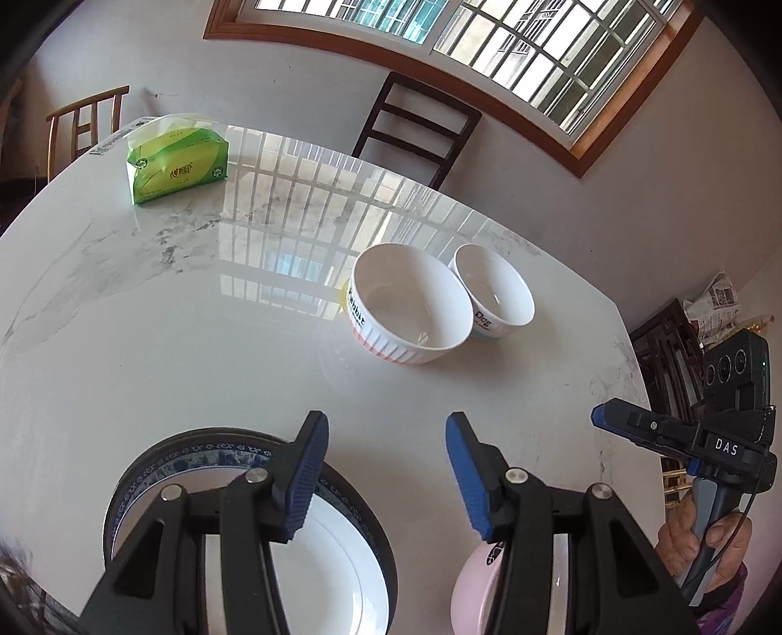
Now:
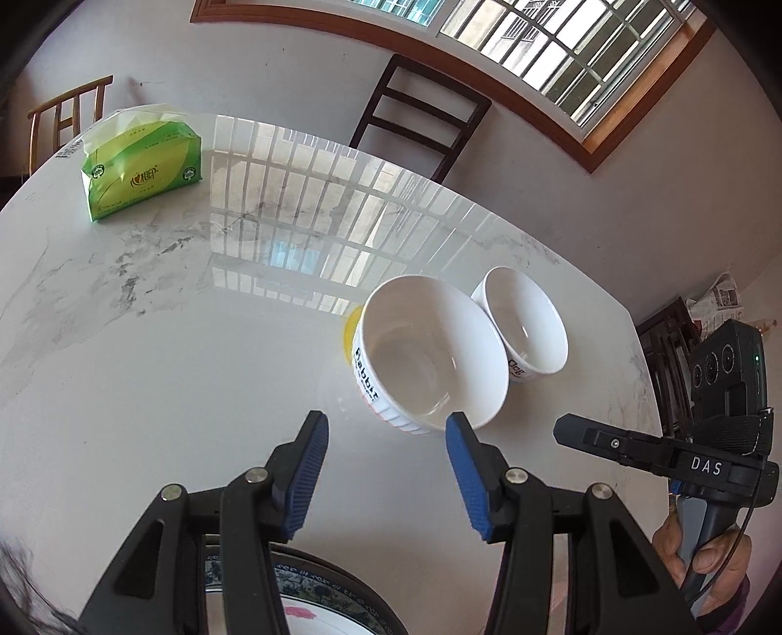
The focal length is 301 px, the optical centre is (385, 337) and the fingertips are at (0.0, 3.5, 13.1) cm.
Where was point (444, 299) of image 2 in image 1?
[418, 262]
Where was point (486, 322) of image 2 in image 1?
[454, 279]
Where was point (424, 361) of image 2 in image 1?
[407, 311]
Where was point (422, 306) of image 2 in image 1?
[402, 268]
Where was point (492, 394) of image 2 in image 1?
[458, 331]
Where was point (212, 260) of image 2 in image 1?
[238, 237]
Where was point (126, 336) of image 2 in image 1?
[166, 287]
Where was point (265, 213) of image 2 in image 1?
[279, 205]
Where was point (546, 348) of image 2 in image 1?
[513, 305]
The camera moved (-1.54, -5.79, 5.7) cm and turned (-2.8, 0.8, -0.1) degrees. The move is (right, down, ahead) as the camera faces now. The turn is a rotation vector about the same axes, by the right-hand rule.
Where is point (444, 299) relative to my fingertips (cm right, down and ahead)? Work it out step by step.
Match in image 1: (418, 262)
Lens distortion: small
Corrected for the turn = (418, 262) rotated by (2.8, -0.8, 0.1) degrees = (414, 246)
Shift in y = 246 − 299 = -53 px
Pixels from centre = 246 − 337 = -91 px
Depth = (focal length × move down − pixels from centre × move ahead) ÷ shift = (301 × (-5.79) − (-91) × 5.7) ÷ (-53) = (-1742.79 − (-518.7)) ÷ (-53) = -1224.09 ÷ (-53) = 23.1 cm
Right of the camera = (x − centre x) × depth ÷ focal length = (444 − 385) × 23.1 ÷ 301 = 4.5 cm
Down from the camera = (y − centre y) × depth ÷ focal length = (299 − 337) × 23.1 ÷ 301 = -2.9 cm
From the fingertips = (right, down, depth) − fingertips = (4.5, -2.9, 23.1) − (0.0, 3.5, 13.1) = (4.5, -6.4, 10.0) cm
If I closed now, would that point be between the fingertips? no
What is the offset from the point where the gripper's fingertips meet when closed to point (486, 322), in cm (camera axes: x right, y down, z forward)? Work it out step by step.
Match in image 1: (454, 279)
Lens distortion: small
Corrected for the turn = (454, 279) rotated by (2.8, -0.8, 0.1) degrees = (450, 264)
Shift in y = 264 − 322 = -58 px
Pixels from centre = 264 − 337 = -73 px
Depth = (focal length × move down − pixels from centre × move ahead) ÷ shift = (301 × (-5.79) − (-73) × 5.7) ÷ (-58) = (-1742.79 − (-416.1)) ÷ (-58) = -1326.69 ÷ (-58) = 22.9 cm
Right of the camera ≈ 8.0 cm
Down from the camera ≈ -1.2 cm
From the fingertips = (right, down, depth) − fingertips = (8.0, -1.2, 22.9) − (0.0, 3.5, 13.1) = (8.0, -4.7, 9.8) cm
If I closed now, would that point be between the fingertips? no
